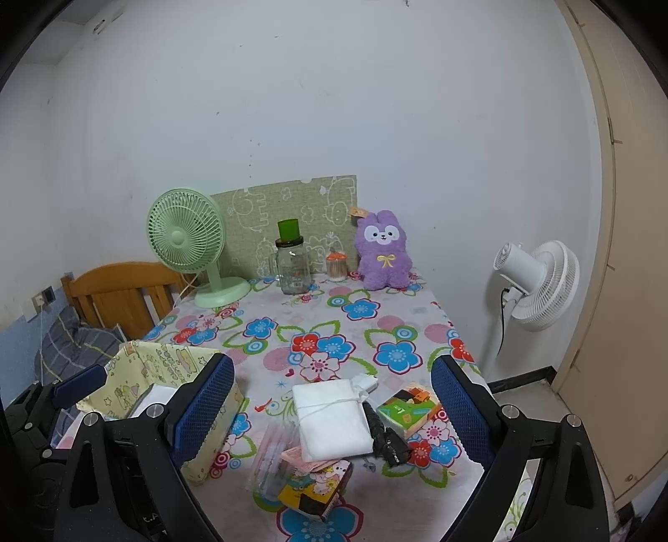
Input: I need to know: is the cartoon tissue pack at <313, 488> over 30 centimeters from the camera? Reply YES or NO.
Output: NO
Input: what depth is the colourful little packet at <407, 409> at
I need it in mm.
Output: Estimated at 275 millimeters.
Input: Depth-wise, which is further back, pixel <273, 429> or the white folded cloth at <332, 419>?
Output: I'd go with pixel <273, 429>.
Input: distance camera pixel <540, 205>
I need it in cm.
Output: 65.8 centimeters from the camera.
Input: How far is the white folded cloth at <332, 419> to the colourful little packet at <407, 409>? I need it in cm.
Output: Around 10.3 centimeters.
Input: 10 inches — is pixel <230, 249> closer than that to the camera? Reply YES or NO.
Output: NO
